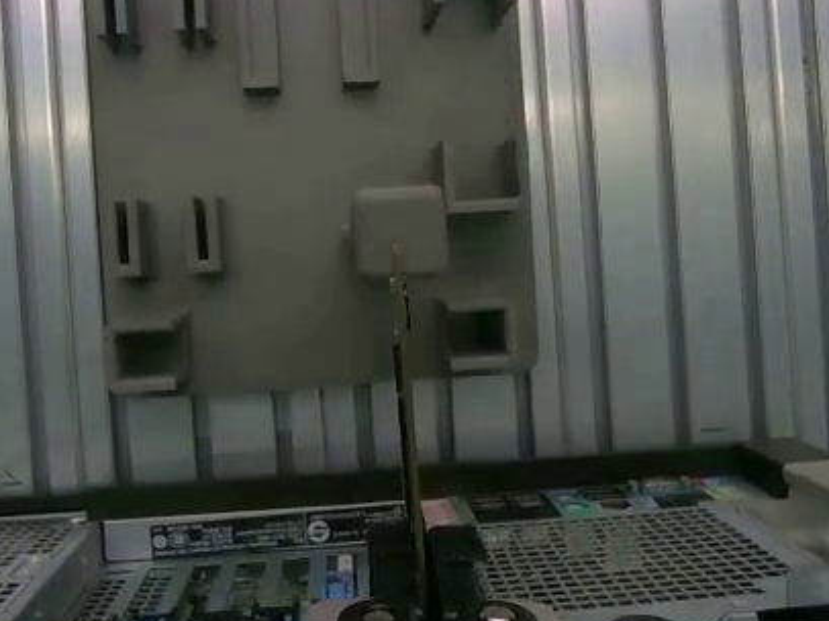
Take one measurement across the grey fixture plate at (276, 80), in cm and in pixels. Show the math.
Actual span ≈ 20.1 cm
Edges: (96, 174), (525, 151)
Span in pixels = √((525 - 96)² + (174 - 151)²) = 430 px
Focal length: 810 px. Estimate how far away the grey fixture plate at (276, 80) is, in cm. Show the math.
Depth = focal length · actual span / span in pixels = 810 · 20.1 / 430 = 37.9 cm
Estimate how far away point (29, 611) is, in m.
0.281
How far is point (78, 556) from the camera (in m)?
0.342
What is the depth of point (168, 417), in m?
0.394
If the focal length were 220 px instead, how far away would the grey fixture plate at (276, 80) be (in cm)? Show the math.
Depth = focal length · actual span / span in pixels = 220 · 20.1 / 430 = 10.3 cm
